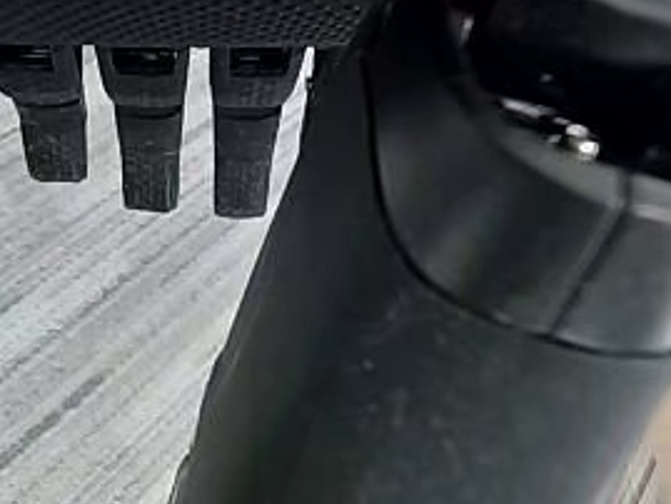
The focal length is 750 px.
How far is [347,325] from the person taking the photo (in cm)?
6.6

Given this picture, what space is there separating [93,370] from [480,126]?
665 millimetres

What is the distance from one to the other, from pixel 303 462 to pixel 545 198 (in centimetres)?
3.4

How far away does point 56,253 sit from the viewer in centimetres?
65.4

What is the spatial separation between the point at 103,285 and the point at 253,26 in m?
0.638

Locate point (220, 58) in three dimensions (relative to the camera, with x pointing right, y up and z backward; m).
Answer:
(-0.018, 0.031, -0.117)

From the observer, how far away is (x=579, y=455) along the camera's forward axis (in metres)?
0.070

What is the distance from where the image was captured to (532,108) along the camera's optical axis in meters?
0.064

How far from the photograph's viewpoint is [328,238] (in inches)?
2.57

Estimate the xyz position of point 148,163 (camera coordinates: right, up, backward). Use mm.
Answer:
(-42, 20, -163)

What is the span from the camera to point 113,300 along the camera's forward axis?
0.689 meters

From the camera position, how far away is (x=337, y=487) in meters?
0.073

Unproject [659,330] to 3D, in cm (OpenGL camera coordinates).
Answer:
(2.4, -0.6, -6.3)

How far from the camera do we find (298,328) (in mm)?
70

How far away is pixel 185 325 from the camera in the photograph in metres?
0.742
